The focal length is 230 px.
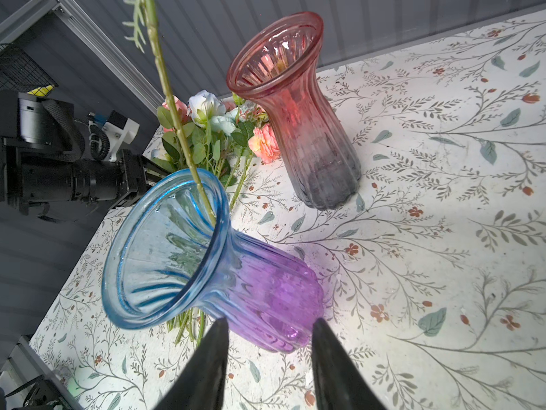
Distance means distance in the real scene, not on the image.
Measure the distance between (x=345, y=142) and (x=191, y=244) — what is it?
0.21m

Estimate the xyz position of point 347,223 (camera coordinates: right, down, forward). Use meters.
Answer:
(0.106, 0.024, 0.329)

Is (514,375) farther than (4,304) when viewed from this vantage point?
No

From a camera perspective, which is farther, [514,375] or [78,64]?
[78,64]

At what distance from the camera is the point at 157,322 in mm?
119

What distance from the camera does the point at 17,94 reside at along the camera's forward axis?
0.25 m

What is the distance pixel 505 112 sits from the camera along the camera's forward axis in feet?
0.99

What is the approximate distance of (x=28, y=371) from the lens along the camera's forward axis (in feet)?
1.62

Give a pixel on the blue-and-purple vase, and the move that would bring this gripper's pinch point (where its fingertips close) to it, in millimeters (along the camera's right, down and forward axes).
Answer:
(262, 284), offset (-7, 13, 98)

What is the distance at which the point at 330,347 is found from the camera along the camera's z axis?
7.8 cm

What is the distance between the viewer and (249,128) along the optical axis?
1.541ft

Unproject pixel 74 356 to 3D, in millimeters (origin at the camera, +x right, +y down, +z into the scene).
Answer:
(-390, 278, 450)

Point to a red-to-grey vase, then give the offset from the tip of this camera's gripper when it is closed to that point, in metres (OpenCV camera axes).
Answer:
(295,106), offset (0.023, -0.138, 0.125)

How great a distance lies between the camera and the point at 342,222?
334 millimetres

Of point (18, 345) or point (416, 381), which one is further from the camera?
point (18, 345)

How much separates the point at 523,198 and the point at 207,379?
1.151ft

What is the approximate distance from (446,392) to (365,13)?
1.857 ft

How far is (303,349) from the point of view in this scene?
0.28m

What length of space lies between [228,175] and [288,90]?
0.996 feet
